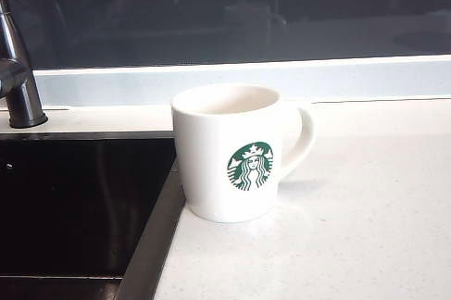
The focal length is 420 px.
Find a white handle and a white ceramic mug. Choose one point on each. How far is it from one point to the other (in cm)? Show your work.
White handle: pixel (306, 140), depth ~ 36.0 cm
White ceramic mug: pixel (228, 127), depth ~ 28.8 cm
Offset across the image ~ 6.8 cm
Depth offset = 36.0 - 28.8 = 7.2 cm
Distance = sqrt(offset across the image**2 + depth offset**2) = sqrt(6.8**2 + 7.2**2) = 9.9 cm
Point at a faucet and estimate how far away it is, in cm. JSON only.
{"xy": [6, 78], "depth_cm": 50.3}
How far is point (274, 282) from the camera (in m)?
0.26
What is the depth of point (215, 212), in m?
0.32
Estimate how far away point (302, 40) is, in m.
0.56
